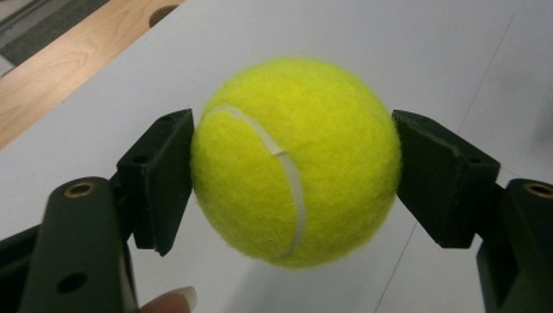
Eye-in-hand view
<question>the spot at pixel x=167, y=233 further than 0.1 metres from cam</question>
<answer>no</answer>
